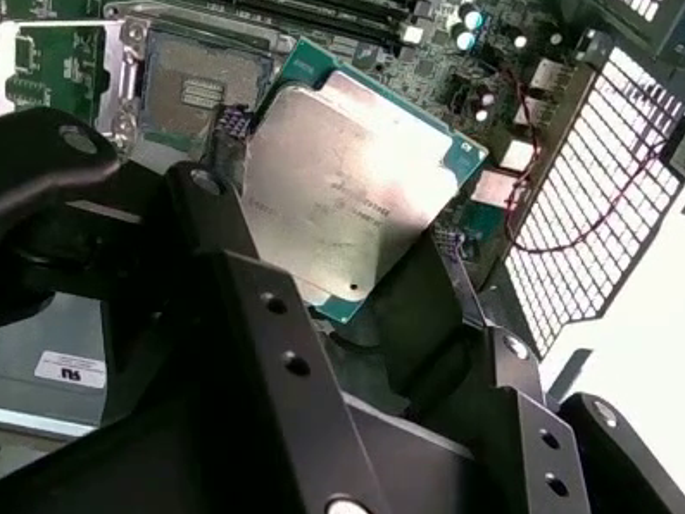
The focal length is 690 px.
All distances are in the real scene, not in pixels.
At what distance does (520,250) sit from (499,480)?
25.1cm

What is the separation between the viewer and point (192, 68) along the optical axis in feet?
1.064

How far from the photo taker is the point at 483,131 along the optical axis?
0.353 m

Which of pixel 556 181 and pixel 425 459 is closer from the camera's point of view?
pixel 425 459

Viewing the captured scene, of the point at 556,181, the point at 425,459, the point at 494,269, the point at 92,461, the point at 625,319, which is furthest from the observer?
the point at 494,269

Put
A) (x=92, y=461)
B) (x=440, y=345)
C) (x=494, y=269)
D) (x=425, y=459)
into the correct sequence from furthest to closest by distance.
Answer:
(x=494, y=269) → (x=440, y=345) → (x=425, y=459) → (x=92, y=461)

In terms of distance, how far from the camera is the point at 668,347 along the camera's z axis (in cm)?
45.5

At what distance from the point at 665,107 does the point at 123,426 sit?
234 mm

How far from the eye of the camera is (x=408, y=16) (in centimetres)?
31.3

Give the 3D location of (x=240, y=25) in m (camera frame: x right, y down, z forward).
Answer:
(-0.047, -0.106, 0.317)

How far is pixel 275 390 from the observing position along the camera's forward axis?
0.246 feet

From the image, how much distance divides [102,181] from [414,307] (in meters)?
0.074

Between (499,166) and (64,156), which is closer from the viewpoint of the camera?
(64,156)

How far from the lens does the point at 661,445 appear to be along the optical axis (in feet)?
1.671

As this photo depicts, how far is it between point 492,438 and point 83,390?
22.1 cm

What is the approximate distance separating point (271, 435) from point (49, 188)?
5.0 centimetres

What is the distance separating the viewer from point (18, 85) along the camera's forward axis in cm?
32.9

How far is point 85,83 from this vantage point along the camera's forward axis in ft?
1.082

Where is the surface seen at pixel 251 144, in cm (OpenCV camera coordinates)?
(-1.9, -2.3, 14.1)

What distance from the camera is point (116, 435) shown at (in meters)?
0.069

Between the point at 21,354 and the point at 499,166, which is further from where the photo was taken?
the point at 499,166

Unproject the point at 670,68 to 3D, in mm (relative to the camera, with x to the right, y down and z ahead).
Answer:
(113, -65, 250)

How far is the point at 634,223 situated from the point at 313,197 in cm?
13.9
